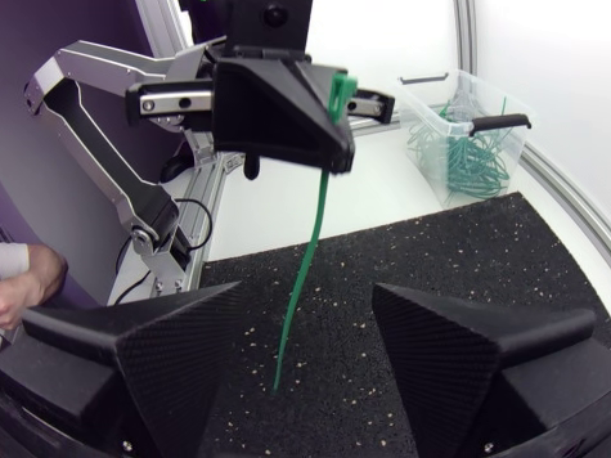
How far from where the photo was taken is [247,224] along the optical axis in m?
0.55

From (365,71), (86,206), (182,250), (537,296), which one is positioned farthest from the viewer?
(86,206)

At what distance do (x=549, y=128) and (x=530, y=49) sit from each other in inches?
6.70

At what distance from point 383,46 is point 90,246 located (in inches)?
63.55

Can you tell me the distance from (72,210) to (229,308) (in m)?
1.60

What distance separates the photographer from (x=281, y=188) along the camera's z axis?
0.62 m

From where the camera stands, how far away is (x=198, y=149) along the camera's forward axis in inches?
27.61

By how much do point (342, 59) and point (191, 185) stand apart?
0.48 meters

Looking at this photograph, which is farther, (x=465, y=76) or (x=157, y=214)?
(x=465, y=76)

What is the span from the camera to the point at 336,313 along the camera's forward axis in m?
0.37

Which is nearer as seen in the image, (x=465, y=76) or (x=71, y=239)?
(x=465, y=76)

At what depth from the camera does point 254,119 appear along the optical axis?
0.13 meters

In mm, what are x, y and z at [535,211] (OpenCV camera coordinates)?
(399, -24, 392)

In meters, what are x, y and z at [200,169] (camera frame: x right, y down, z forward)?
(-0.270, -0.150, 0.701)

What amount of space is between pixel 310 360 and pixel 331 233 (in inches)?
8.81

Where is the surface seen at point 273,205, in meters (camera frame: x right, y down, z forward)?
(-0.064, -0.047, 0.583)

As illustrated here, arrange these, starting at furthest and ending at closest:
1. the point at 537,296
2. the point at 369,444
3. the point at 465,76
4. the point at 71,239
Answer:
the point at 71,239 → the point at 465,76 → the point at 537,296 → the point at 369,444

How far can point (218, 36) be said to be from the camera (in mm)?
182

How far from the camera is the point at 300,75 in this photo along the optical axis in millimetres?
126

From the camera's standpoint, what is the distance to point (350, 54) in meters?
0.61

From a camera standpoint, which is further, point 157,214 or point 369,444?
point 157,214

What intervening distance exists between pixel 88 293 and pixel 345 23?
1680 millimetres

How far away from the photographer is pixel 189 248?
0.46m
